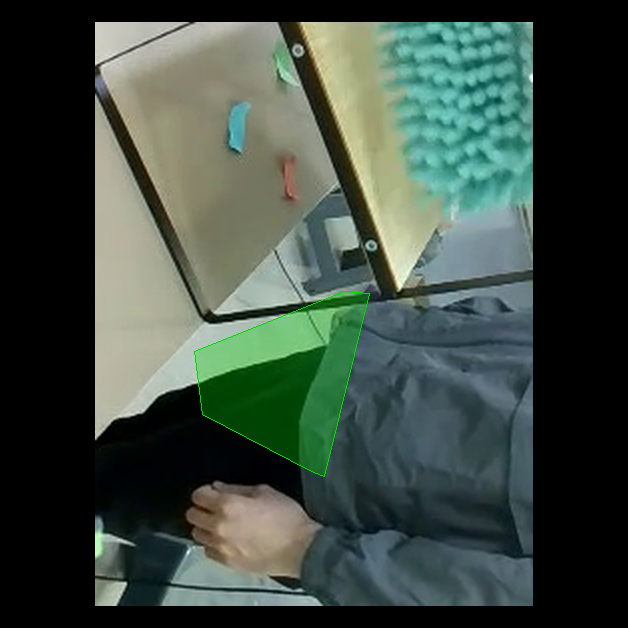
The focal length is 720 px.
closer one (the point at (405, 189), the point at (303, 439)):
point at (405, 189)
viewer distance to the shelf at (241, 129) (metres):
0.614
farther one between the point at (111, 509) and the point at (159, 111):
point at (111, 509)
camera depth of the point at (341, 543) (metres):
0.532
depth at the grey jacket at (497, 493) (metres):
0.552
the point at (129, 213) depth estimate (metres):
0.486
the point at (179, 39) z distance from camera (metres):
0.551
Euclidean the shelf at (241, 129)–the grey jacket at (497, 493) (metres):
0.375
